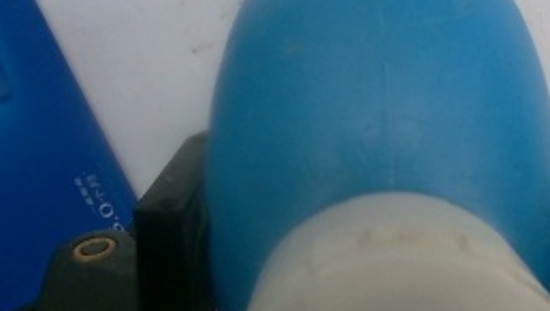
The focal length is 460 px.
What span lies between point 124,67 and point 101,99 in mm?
20

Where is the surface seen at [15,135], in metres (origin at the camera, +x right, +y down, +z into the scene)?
(-0.099, -0.008, 0.184)

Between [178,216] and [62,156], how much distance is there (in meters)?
0.151

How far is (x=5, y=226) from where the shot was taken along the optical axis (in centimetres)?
16.9

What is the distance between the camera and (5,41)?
0.634 feet

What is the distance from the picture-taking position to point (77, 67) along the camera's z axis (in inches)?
9.04

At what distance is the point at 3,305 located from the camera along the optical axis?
16.0 centimetres

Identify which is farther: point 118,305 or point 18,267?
point 18,267

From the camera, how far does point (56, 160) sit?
0.659ft

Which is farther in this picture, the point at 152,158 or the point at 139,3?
the point at 152,158

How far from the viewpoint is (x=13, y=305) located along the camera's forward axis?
0.163m

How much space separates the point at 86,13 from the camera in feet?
0.729

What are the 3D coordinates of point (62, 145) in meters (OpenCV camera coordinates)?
(-0.091, -0.005, 0.207)

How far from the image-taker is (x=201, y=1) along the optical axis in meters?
0.214

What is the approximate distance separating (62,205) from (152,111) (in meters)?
0.061

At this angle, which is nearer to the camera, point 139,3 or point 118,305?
point 118,305

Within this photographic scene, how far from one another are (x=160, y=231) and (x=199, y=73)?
15.9 centimetres

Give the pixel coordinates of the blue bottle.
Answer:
[382, 86]
